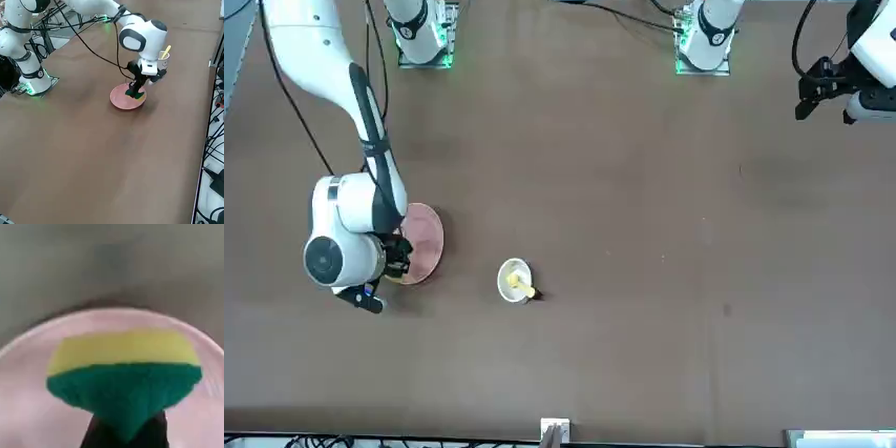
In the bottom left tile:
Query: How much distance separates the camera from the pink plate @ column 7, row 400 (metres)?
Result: 0.224 m
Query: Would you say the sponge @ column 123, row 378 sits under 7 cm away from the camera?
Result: no
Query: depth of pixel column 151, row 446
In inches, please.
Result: 4.6 in
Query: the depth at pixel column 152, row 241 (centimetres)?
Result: 19.6 cm
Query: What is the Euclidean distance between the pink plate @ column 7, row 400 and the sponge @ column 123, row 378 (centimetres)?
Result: 12.0 cm
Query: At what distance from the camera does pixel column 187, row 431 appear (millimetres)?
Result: 245 mm
